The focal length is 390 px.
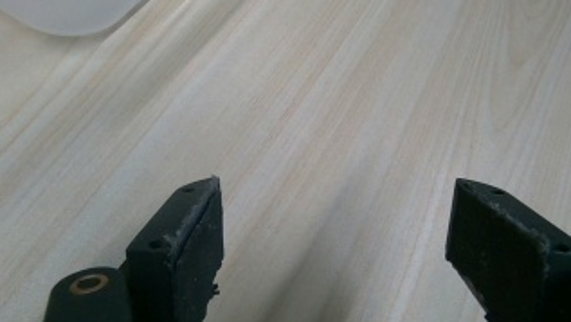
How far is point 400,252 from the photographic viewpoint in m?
0.141

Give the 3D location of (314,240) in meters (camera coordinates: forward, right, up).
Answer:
(0.137, 0.010, -0.028)

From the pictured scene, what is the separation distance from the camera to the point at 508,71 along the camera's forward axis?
0.619ft

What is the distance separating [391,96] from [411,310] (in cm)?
8.8

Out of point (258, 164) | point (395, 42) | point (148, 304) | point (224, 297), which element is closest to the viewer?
point (148, 304)

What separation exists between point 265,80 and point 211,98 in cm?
2.3

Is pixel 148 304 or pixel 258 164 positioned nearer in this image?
pixel 148 304

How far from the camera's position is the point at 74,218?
126 millimetres

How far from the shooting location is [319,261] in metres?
0.134

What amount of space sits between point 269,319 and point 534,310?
0.080 meters

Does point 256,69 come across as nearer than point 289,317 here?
No

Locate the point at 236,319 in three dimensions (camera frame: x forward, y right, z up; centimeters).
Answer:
(12.2, -1.5, -5.0)

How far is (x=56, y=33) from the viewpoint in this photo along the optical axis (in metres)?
0.147

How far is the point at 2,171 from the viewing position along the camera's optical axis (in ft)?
0.418

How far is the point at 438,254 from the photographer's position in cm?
14.3

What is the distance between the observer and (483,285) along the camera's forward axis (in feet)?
0.259

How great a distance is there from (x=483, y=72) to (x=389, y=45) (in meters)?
0.048

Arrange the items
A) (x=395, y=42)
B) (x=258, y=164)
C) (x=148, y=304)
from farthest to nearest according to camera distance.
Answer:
(x=395, y=42) > (x=258, y=164) > (x=148, y=304)

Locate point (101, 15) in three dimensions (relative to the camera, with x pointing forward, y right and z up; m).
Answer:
(0.151, -0.068, 0.054)

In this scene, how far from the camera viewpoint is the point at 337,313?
128 millimetres

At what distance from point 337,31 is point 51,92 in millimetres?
117

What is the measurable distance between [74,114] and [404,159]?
12.3cm
